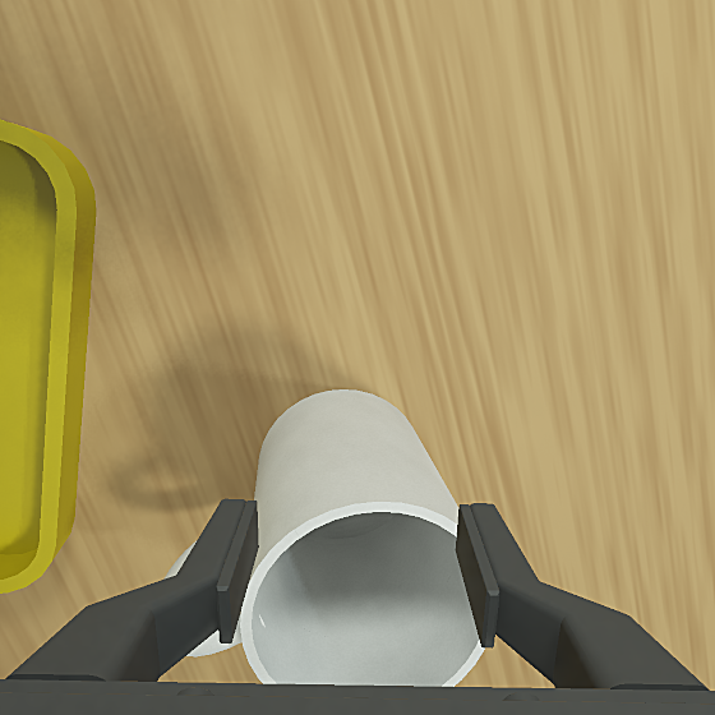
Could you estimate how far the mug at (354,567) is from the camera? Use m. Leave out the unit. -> 0.230
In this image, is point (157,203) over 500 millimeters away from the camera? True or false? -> false
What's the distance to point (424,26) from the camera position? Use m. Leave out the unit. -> 0.204
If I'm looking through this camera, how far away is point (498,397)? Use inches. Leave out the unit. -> 9.7
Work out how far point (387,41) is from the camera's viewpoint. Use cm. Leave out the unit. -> 20.4
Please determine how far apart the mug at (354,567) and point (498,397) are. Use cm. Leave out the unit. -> 9.5
